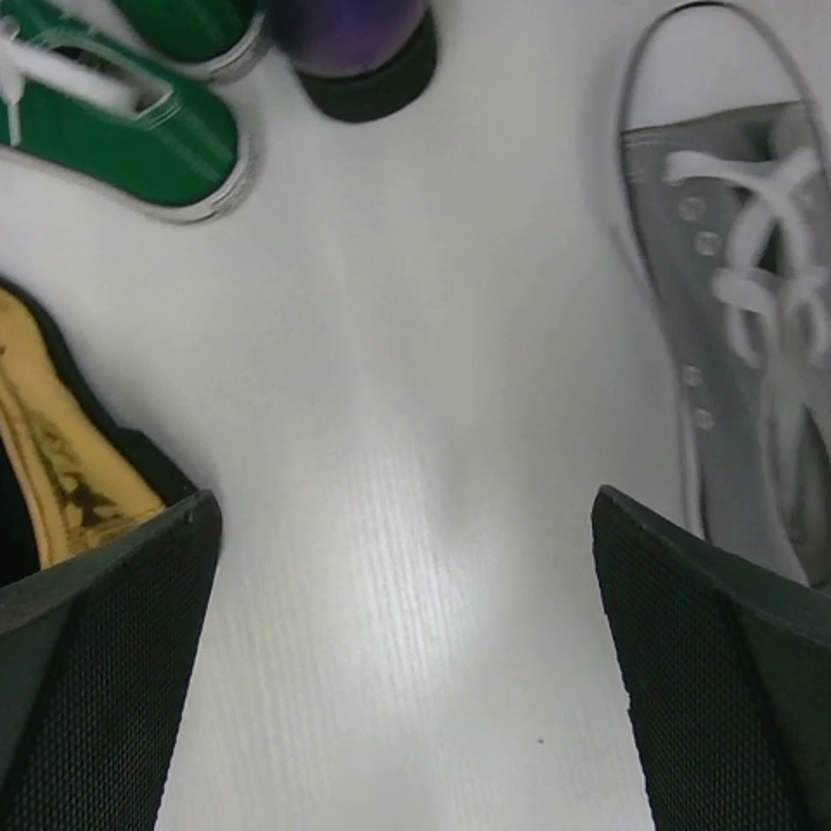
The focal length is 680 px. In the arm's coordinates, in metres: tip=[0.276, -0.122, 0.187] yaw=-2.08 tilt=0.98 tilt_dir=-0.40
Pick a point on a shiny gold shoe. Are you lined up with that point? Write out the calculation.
Shiny gold shoe: pixel (64, 535)
Going straight down, the gripper lands at: (462, 491)
Offset right in the image ≈ -0.142 m
Offset up in the image ≈ -0.015 m
Image right, in the arm's axes = (cos(yaw), sin(yaw)) = (cos(-2.08), sin(-2.08)) = (-0.487, -0.873)
Image up, in the arm's axes = (-sin(yaw), cos(yaw)) = (0.873, -0.487)
Move = offset right × image right + offset up × image up = -0.142 × (-0.487, -0.873) + (-0.015) × (0.873, -0.487) = (0.056, 0.131) m
Goal = tip + move = (0.276, -0.122) + (0.056, 0.131) = (0.332, 0.009) m
Length of the move = √(0.056² + 0.131²) = 0.142 m
Lined up (within 0.02 m)? 0.142 ≥ 0.02, so no
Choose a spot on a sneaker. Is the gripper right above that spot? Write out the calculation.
Sneaker: pixel (727, 232)
Going straight down, the gripper lands at: (462, 491)
Offset right in the image ≈ 0.101 m
Offset up in the image ≈ 0.092 m
Image right, in the arm's axes = (cos(yaw), sin(yaw)) = (cos(-2.08), sin(-2.08)) = (-0.487, -0.873)
Image up, in the arm's axes = (-sin(yaw), cos(yaw)) = (0.873, -0.487)
Move = offset right × image right + offset up × image up = 0.101 × (-0.487, -0.873) + 0.092 × (0.873, -0.487) = (0.031, -0.133) m
Goal = tip + move = (0.276, -0.122) + (0.031, -0.133) = (0.307, -0.255) m
Length of the move = √(0.031² + (-0.133)²) = 0.137 m
Lined up (within 0.02 m)? 0.137 ≥ 0.02, so no
